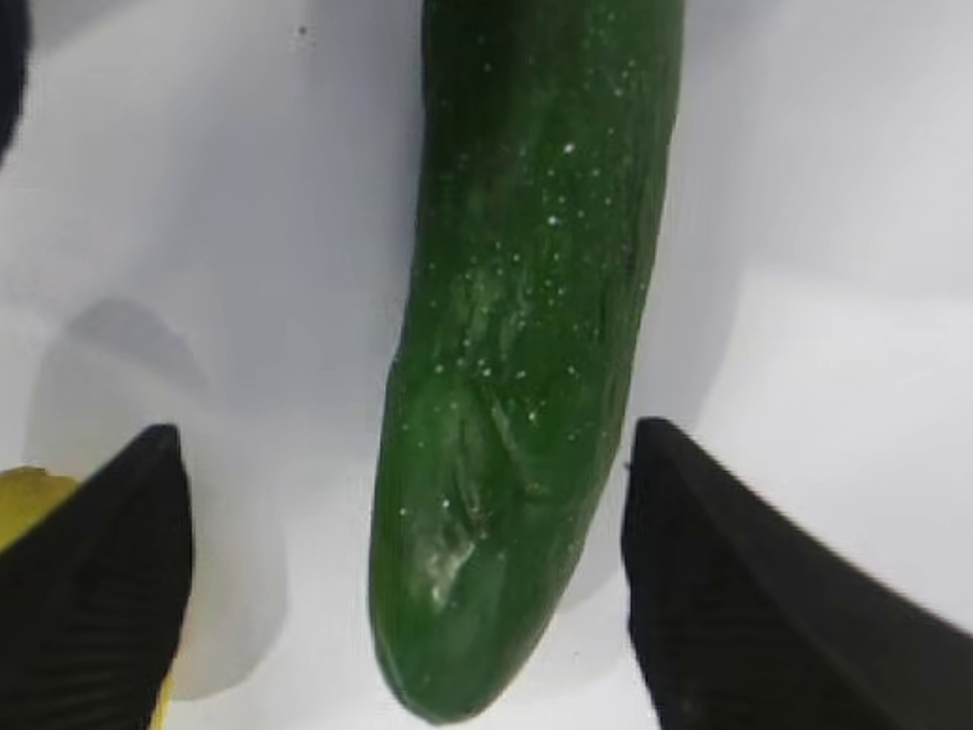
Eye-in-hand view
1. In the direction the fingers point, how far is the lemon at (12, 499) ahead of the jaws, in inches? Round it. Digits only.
2
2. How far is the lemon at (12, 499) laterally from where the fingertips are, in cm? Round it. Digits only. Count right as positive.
-8
